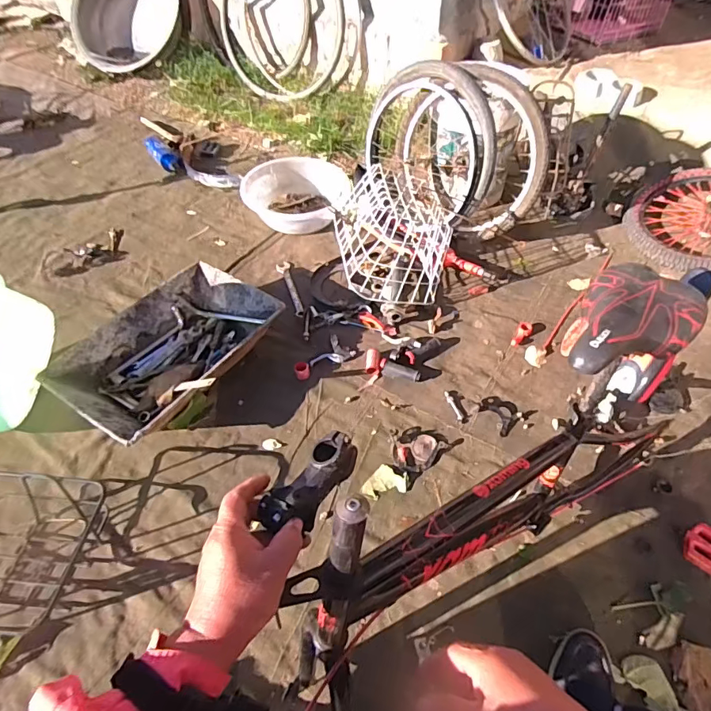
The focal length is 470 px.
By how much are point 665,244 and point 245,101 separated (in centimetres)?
163.8

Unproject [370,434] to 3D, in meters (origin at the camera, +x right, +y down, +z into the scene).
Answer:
(0.038, 0.178, 1.052)

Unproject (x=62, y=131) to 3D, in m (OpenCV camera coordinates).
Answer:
(-1.049, -0.809, 1.761)

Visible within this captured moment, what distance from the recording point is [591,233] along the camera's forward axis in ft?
4.75

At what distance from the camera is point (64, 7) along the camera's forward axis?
2162 millimetres

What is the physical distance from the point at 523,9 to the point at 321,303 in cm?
177.1

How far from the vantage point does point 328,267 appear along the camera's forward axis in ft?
4.55

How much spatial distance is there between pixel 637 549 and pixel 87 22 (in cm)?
263.3

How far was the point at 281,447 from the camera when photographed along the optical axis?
3.433 ft

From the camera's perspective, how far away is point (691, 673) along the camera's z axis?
71.9 cm

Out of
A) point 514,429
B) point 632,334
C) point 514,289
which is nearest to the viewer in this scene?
point 632,334

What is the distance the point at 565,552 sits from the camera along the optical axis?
854 millimetres

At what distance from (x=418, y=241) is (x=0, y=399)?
3.289 ft

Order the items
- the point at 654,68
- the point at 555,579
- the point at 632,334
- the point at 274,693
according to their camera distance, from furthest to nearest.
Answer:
1. the point at 654,68
2. the point at 555,579
3. the point at 274,693
4. the point at 632,334

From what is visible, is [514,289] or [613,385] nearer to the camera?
[613,385]

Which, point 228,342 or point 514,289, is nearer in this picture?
point 228,342

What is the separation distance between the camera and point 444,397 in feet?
3.62

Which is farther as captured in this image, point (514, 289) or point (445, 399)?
point (514, 289)

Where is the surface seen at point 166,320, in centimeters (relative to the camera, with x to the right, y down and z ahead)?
(-47.6, -9.0, 122.4)

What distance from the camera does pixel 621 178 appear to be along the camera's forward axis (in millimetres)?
1591

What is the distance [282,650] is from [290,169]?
132.5 centimetres

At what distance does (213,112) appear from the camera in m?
1.85

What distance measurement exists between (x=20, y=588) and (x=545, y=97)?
6.943ft
